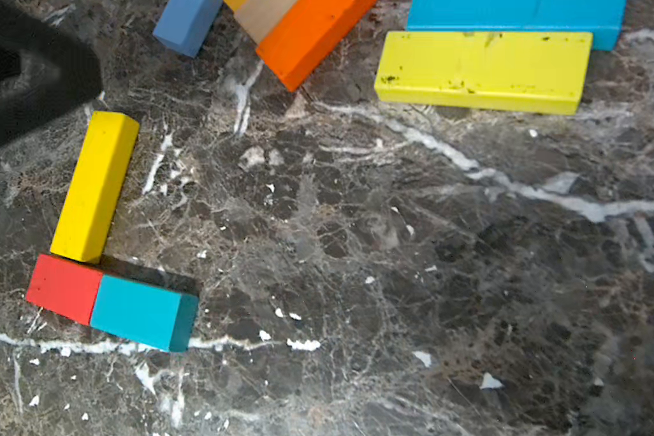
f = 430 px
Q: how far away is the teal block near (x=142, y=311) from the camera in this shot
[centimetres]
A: 23.4cm
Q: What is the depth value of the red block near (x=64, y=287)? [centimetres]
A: 26.1cm
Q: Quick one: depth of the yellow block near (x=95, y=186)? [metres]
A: 0.268m
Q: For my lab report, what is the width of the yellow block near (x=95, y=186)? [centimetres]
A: 3.3cm
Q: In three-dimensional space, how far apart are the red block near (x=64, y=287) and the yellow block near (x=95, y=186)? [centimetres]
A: 6.0cm
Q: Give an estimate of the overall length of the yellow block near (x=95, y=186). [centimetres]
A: 9.0cm
